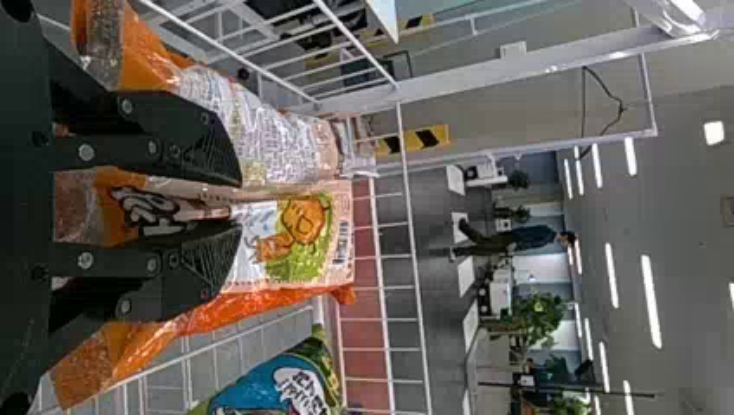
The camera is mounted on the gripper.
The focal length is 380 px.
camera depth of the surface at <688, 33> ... 0.25 m
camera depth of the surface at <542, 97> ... 1.78 m
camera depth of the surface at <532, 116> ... 1.80 m
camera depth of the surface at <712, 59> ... 1.51 m
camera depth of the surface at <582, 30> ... 1.70 m
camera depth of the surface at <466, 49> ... 1.90 m
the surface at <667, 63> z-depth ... 1.57 m
